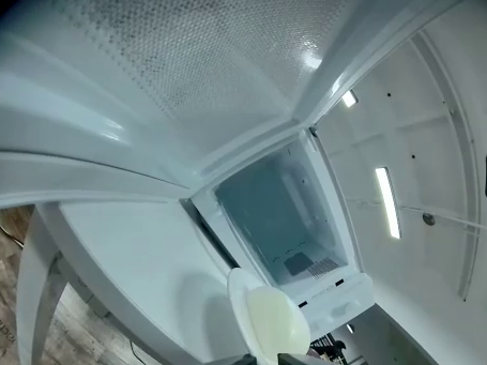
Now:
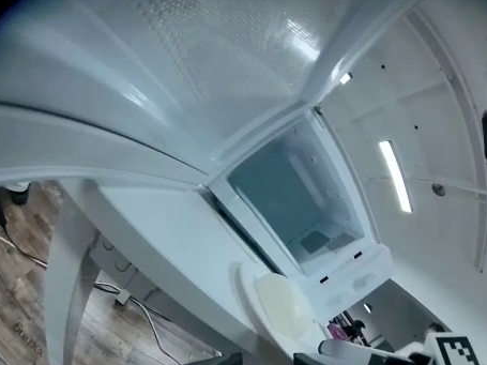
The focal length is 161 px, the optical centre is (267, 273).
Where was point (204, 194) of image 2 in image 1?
[186, 206]
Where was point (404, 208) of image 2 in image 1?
[393, 233]
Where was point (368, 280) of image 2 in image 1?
[348, 309]
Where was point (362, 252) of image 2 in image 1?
[344, 279]
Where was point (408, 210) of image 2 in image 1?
[397, 236]
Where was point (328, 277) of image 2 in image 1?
[307, 302]
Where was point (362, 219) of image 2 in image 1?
[346, 247]
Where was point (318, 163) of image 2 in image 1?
[309, 185]
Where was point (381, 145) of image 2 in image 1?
[377, 171]
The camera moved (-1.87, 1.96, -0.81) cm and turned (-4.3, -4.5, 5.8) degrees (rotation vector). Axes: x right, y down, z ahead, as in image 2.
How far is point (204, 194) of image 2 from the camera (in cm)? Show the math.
Same point in image 1: (186, 206)
Lens distortion: too large to triangulate
Estimated depth ≈ 28.1 cm
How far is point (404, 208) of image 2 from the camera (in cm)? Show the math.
Same point in image 1: (393, 233)
Lens distortion: too large to triangulate
Estimated depth ≈ 210.3 cm
